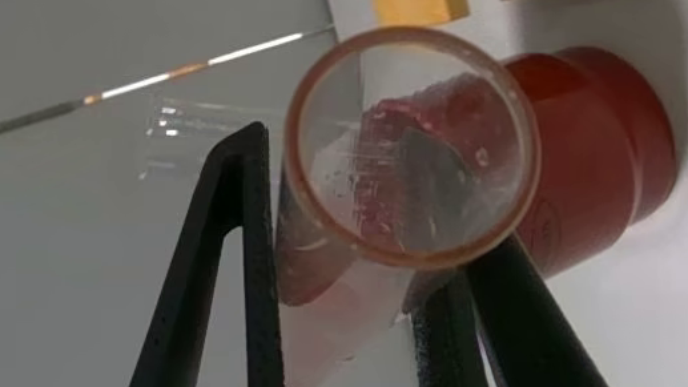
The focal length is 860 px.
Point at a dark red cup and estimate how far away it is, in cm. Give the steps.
Position in the image: (598, 145)
Edge pixels: (589, 47), (600, 252)
Apparent size = √((600 - 589)² + (252 - 47)²) = 205 px
Real size ≈ 7.3 cm
Depth = focal length · real size / apparent size = 860 · 7.3 / 205 = 30.6 cm
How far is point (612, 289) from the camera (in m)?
0.352
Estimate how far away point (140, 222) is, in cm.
44.5
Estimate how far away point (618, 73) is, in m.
0.297
